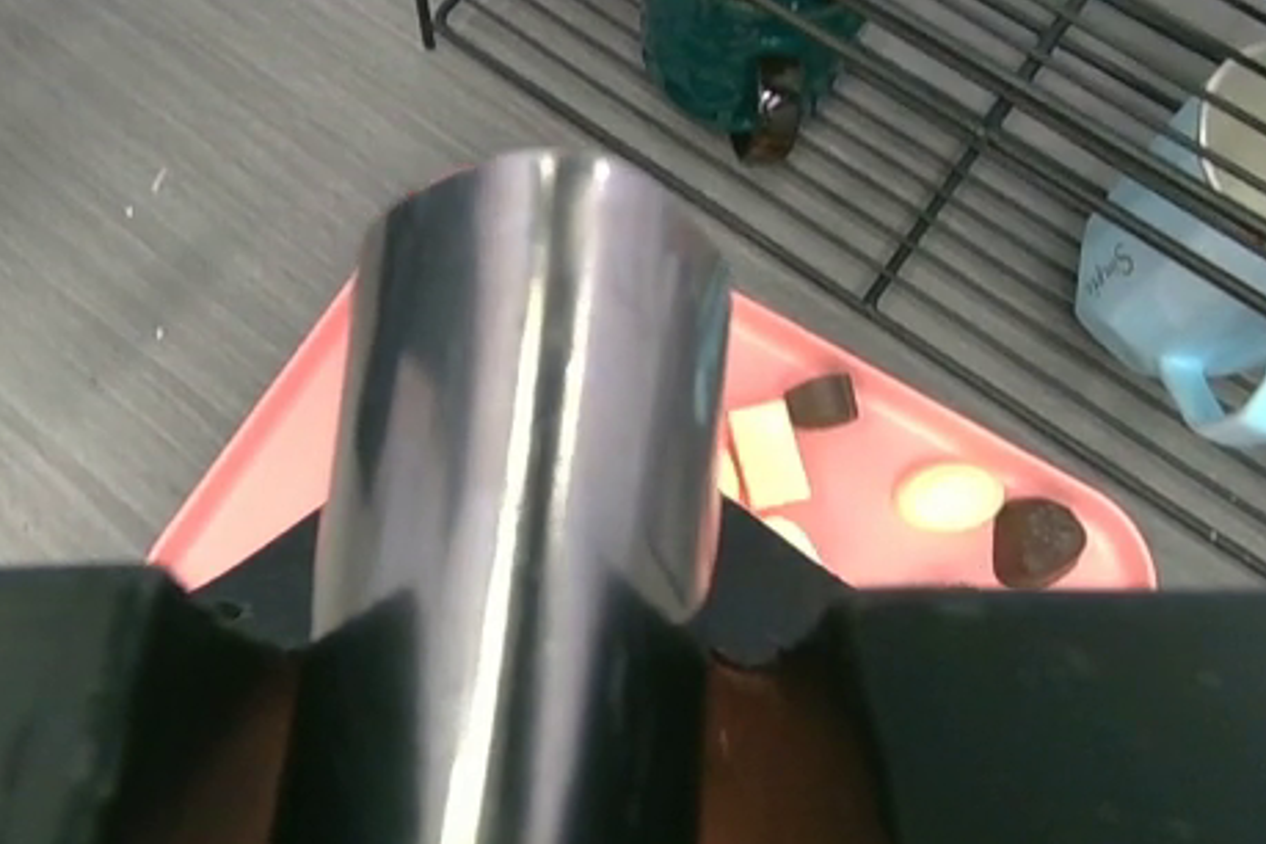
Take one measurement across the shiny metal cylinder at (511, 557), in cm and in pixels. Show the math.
Actual span ~ 3.0 cm
Edges: (317, 545), (708, 571)
Span in the image = sqrt((708 - 317)**2 + (571 - 545)**2) = 392 px
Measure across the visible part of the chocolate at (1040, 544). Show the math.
Actual span ~ 3.0 cm
Edges: (994, 544), (1085, 544)
Span in the image = 1085 - 994 = 91 px
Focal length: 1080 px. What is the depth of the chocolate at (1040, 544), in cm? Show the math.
Distance = focal length * actual span / span in the image = 1080 * 3.0 / 91 = 35.6 cm
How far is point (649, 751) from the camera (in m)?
0.073
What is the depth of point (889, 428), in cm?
39.8
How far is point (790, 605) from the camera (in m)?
0.079
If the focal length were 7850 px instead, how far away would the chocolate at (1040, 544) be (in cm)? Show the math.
Distance = focal length * actual span / span in the image = 7850 * 3.0 / 91 = 258.8 cm
